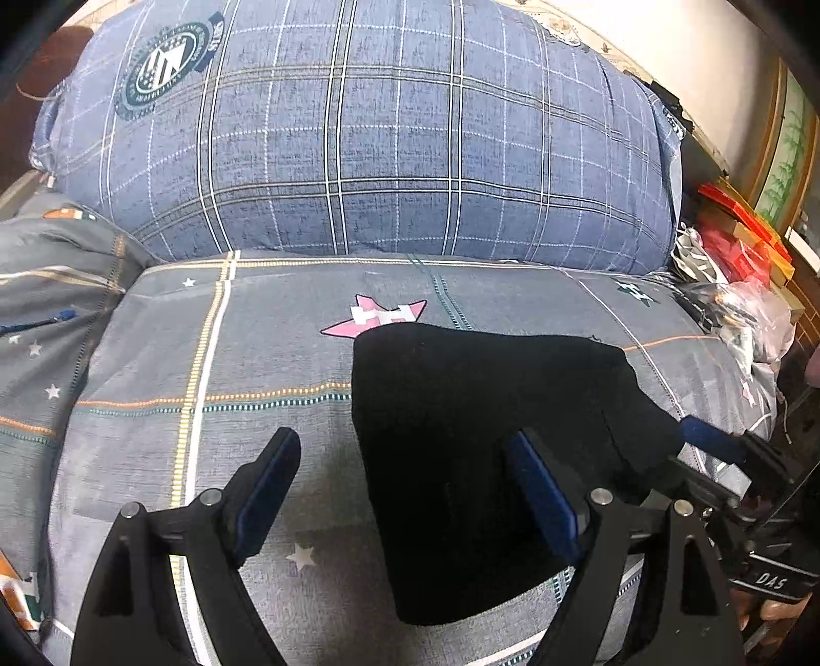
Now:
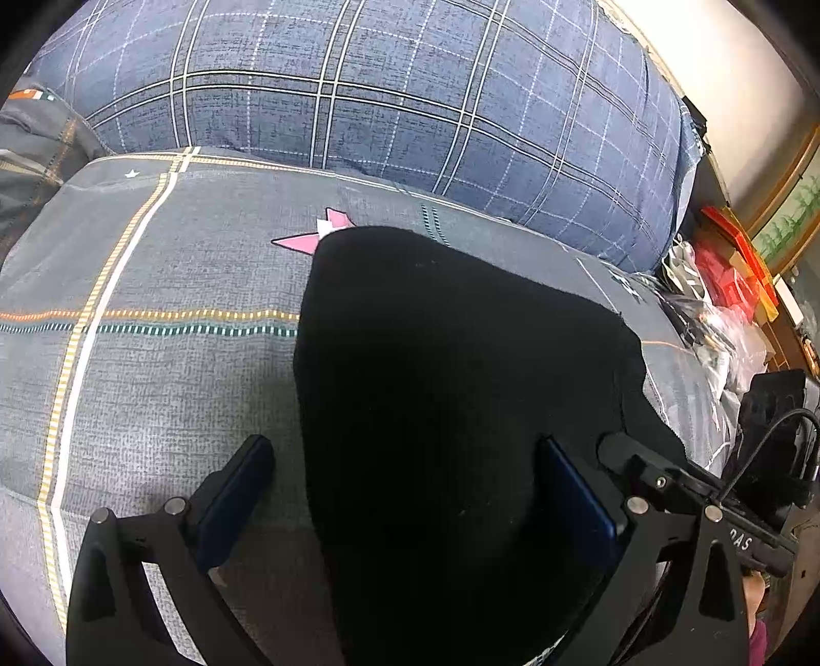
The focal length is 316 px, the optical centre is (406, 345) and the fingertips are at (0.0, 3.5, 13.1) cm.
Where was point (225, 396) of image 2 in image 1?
[307, 444]
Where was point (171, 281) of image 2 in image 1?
[252, 371]
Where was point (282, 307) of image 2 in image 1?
[337, 380]
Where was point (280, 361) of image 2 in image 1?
[342, 416]
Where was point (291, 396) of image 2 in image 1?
[352, 438]
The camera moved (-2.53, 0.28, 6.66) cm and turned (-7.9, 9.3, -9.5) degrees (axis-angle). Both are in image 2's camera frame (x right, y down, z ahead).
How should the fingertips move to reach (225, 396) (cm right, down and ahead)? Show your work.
In image 1: (307, 444)
Lens distortion: too large to triangulate
Depth by eye: about 11.6 cm
Right of the camera: about -7.6 cm
Down from the camera: about 2.2 cm
From the fingertips = (right, down, depth) - fingertips = (-7.6, 2.2, 11.6) - (0.0, 3.5, 13.1) = (-7.6, -1.3, -1.5) cm
If I closed now, would that point be between the fingertips? no
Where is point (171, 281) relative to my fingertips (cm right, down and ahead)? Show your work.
In image 1: (252, 371)
Lens distortion: too large to triangulate
Depth by eye: about 13.4 cm
Right of the camera: about -12.8 cm
Down from the camera: about -3.5 cm
From the fingertips = (right, down, depth) - fingertips = (-12.8, -3.5, 13.4) - (0.0, 3.5, 13.1) = (-12.8, -7.0, 0.3) cm
If I closed now, would that point be between the fingertips? no
